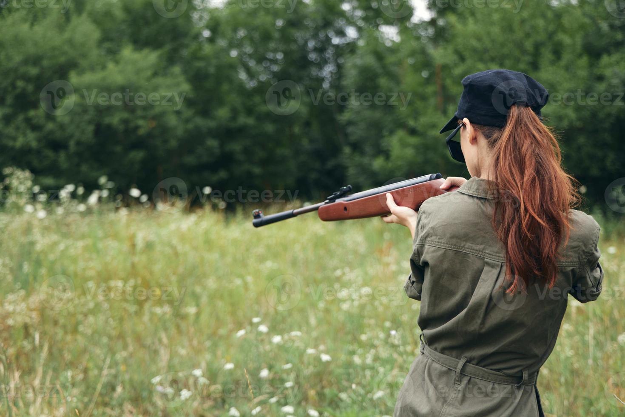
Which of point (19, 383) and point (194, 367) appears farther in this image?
point (194, 367)

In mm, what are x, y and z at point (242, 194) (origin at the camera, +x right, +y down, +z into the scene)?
(-3531, -724, 24781)

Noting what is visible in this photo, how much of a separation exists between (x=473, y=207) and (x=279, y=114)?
2675 cm

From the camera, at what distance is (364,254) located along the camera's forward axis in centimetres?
737

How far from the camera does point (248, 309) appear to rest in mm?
5207

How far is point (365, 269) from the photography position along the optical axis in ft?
20.6

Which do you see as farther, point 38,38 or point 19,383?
point 38,38

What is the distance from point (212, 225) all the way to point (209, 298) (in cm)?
264

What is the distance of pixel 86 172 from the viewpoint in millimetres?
17078

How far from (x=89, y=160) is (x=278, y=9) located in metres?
15.1

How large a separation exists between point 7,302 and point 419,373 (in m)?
4.11

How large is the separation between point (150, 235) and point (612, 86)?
10625 millimetres

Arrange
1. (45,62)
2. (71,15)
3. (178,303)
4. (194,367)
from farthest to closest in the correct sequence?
1. (71,15)
2. (45,62)
3. (178,303)
4. (194,367)

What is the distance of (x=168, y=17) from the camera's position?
22.8 m

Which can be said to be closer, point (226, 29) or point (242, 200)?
point (242, 200)

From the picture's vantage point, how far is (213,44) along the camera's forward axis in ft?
84.0

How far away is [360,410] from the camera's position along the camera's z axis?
318cm

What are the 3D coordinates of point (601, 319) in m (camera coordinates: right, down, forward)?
(2.57, 0.98, 4.33)

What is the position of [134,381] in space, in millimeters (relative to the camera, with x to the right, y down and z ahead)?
(-1345, 1310, 3697)

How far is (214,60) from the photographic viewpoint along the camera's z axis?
2422 cm

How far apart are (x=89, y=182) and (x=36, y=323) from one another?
14.7 metres

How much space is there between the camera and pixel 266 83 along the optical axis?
28.1 m

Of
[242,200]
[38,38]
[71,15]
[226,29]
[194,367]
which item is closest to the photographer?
[194,367]
